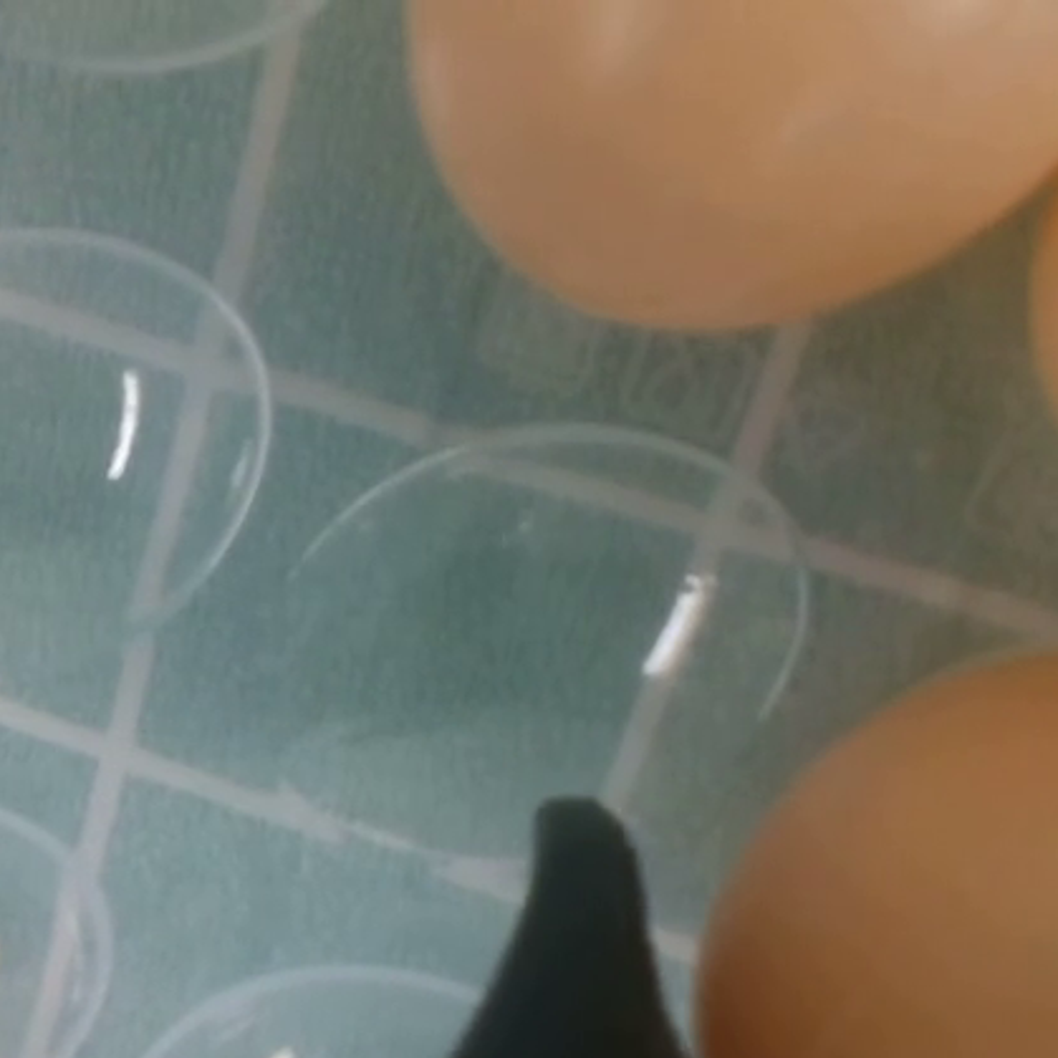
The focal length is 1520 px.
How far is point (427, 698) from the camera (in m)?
0.145
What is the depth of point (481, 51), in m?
0.095
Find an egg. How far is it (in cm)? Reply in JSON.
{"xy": [683, 162], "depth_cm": 9.3}
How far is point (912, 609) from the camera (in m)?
0.134
